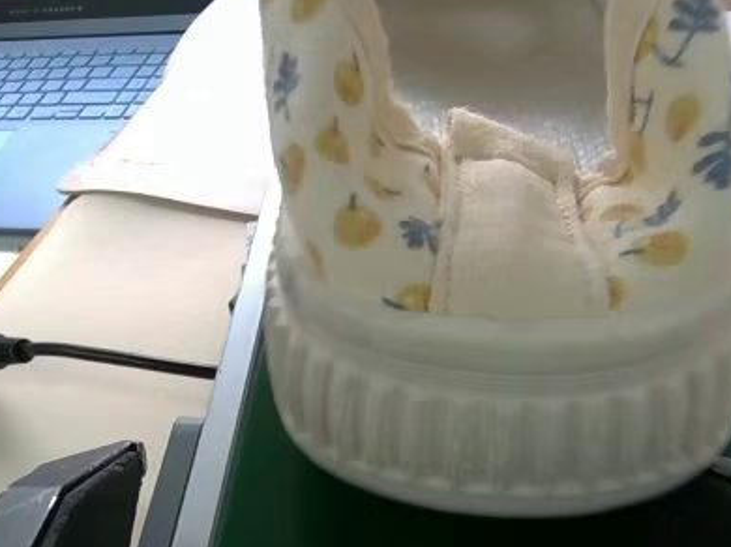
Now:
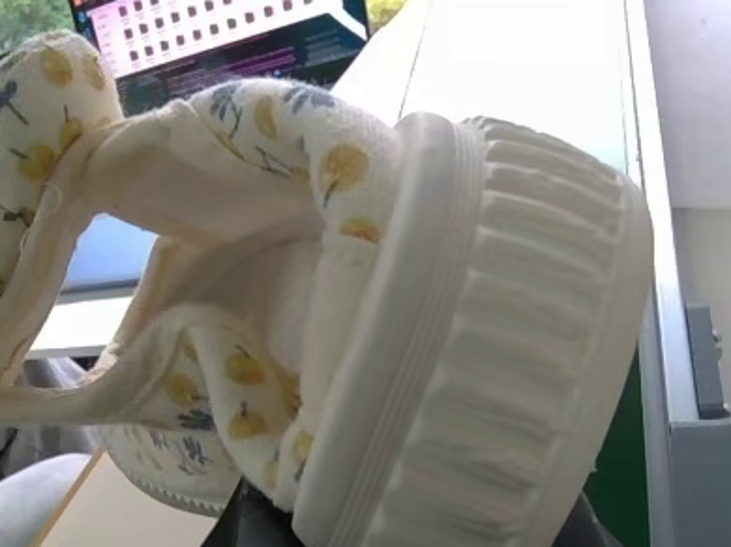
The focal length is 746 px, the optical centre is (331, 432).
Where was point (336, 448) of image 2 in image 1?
moved
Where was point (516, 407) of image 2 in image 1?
moved
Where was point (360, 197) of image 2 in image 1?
moved
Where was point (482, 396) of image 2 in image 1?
moved
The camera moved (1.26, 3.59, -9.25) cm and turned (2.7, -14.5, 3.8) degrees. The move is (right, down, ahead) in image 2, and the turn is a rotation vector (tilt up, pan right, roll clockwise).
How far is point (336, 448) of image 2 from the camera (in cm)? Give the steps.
In image 1: it moved, so can't triangulate
Estimated depth ≈ 6.2 cm
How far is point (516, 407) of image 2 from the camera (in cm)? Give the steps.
In image 1: it moved, so can't triangulate
Estimated depth ≈ 6.2 cm
